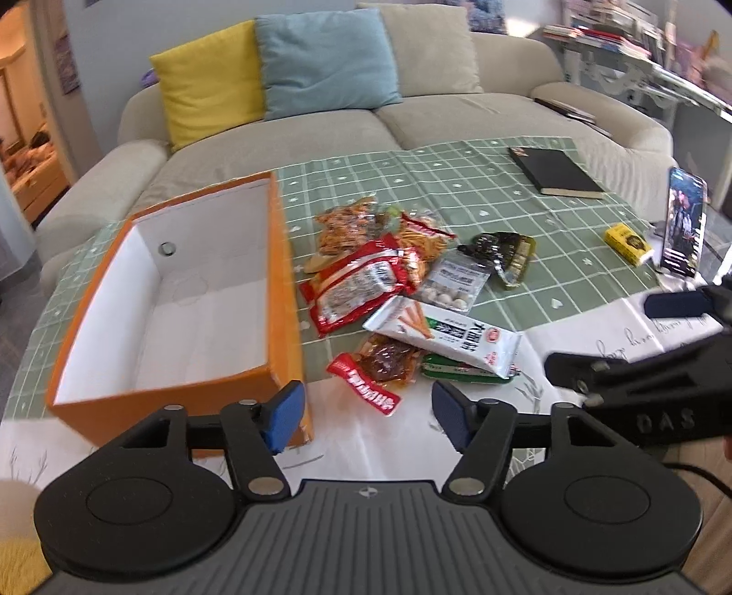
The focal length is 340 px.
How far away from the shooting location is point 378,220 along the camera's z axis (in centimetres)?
43.7

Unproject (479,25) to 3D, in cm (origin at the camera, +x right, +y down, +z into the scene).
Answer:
(48.0, -120.3, 104.1)

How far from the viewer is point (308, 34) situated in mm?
819

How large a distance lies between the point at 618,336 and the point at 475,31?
143.4cm

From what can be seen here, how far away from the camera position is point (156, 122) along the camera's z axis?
0.96 metres

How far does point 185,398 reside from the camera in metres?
0.18

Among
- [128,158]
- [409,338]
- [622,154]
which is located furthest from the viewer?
[128,158]

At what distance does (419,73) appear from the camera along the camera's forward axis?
3.153 feet

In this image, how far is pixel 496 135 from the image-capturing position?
0.72 meters

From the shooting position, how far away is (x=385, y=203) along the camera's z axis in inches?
20.51

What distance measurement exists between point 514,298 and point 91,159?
118.51 inches

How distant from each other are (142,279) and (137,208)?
0.42 m

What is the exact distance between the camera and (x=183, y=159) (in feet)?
2.71

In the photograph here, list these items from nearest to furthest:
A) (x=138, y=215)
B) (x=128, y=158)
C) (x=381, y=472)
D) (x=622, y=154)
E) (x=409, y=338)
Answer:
(x=381, y=472), (x=409, y=338), (x=138, y=215), (x=622, y=154), (x=128, y=158)

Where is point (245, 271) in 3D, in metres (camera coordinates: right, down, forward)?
(-0.159, -0.045, 0.427)

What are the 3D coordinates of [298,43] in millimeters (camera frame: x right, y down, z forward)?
(-216, -827, 827)

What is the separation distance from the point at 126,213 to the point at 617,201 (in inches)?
43.48

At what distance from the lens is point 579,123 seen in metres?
0.82

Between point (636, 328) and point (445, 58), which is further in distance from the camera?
point (445, 58)

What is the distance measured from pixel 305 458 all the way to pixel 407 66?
1172 millimetres

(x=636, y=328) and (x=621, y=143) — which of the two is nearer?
(x=636, y=328)

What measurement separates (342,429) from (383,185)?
16.98 inches

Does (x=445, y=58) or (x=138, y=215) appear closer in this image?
(x=138, y=215)
